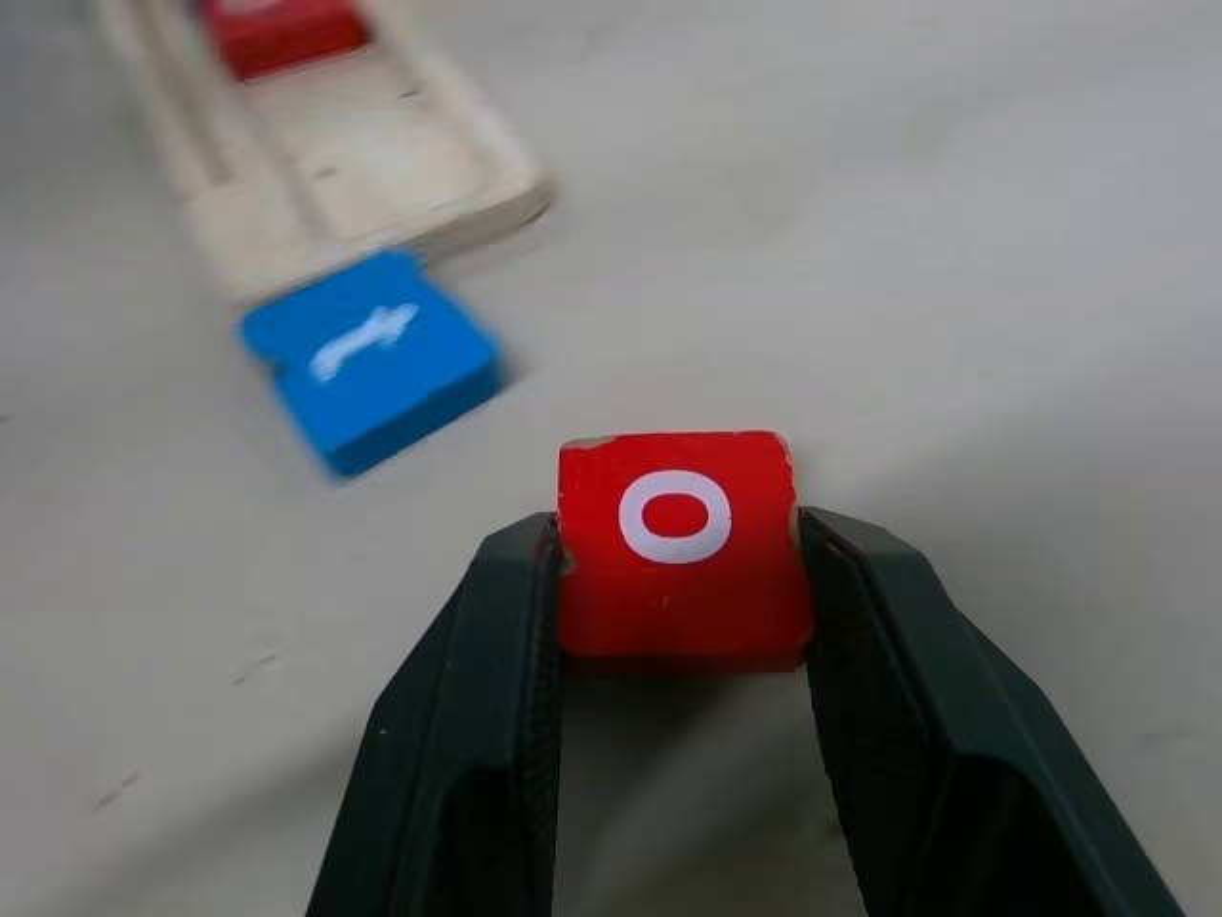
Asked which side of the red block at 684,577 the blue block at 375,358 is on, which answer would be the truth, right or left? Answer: left
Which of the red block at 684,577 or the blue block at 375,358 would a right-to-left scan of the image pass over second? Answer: the blue block
